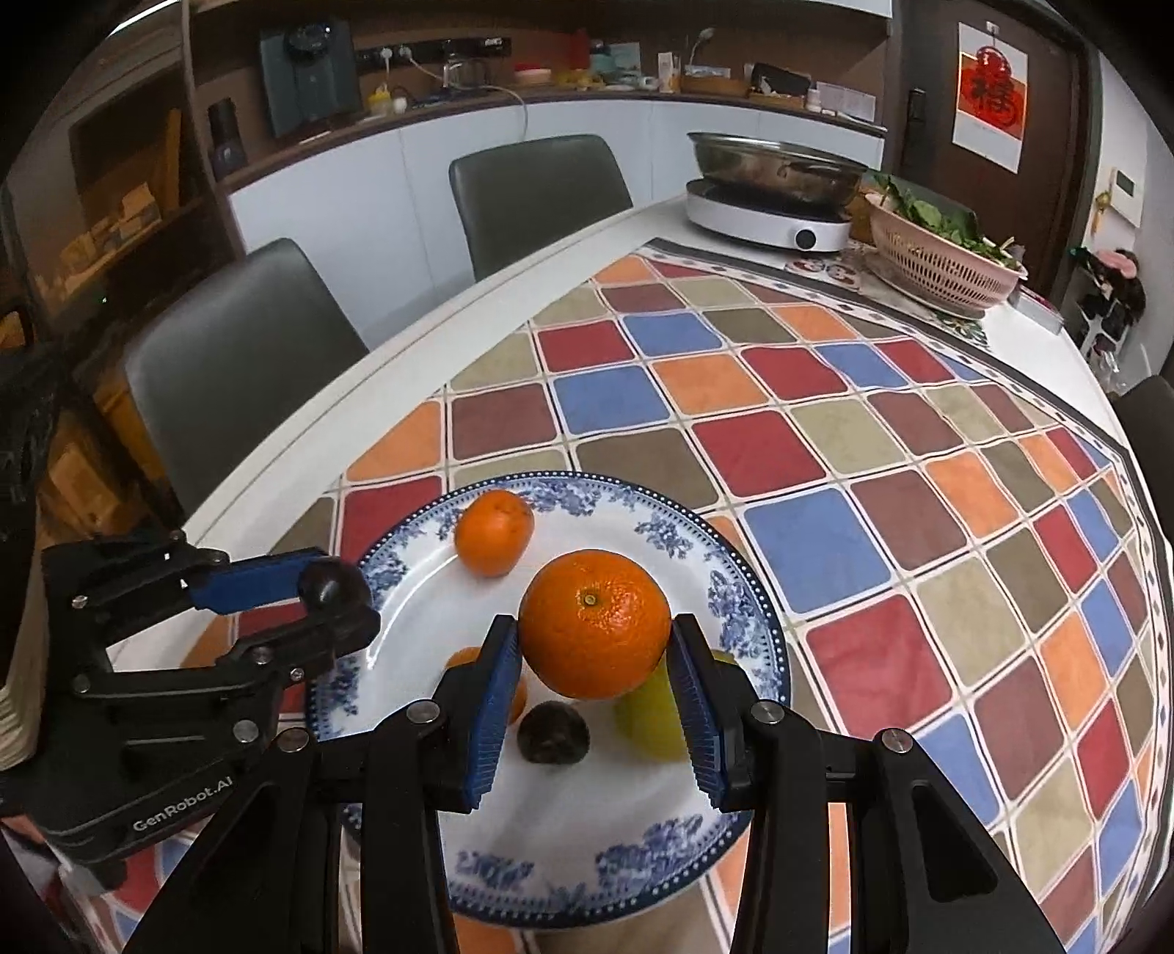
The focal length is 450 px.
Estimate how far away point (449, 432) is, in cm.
29.7
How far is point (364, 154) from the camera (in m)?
0.608
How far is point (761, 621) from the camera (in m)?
0.187
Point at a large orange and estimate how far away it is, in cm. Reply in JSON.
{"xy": [593, 617], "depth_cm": 10.4}
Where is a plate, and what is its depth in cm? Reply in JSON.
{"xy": [596, 839], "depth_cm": 13.9}
